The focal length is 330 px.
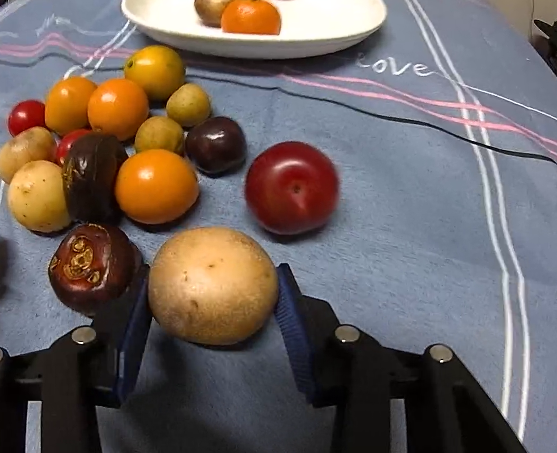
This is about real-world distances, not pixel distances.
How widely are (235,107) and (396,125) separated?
0.104m

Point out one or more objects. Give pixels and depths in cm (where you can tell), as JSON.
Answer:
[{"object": "thin black cable", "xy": [440, 128]}, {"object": "round tan fruit", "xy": [213, 284], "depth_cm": 9.7}, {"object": "plate", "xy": [354, 30]}, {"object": "dark wrinkled fruit", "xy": [94, 266], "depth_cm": 11.2}]

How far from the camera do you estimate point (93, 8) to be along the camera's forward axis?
0.288 m

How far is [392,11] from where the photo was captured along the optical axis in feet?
0.955

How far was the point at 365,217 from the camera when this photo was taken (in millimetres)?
158

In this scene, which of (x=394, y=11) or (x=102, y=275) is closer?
(x=102, y=275)

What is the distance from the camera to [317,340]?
3.31 inches

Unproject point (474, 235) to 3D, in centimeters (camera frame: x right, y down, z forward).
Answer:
(11.0, 0.8, 15.7)

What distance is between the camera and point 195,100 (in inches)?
6.73

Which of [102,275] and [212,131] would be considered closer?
[102,275]

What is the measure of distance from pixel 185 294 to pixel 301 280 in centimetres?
5.8

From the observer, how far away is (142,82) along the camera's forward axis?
17.2 centimetres

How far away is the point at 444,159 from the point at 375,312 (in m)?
0.109

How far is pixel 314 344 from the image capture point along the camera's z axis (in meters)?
0.083

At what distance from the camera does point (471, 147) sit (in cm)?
18.8

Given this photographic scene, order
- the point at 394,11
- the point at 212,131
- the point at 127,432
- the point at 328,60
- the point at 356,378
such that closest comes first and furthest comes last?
the point at 356,378 < the point at 127,432 < the point at 212,131 < the point at 328,60 < the point at 394,11

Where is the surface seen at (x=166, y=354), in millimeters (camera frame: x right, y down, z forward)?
(-42, 52, 117)

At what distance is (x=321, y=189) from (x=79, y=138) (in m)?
0.109
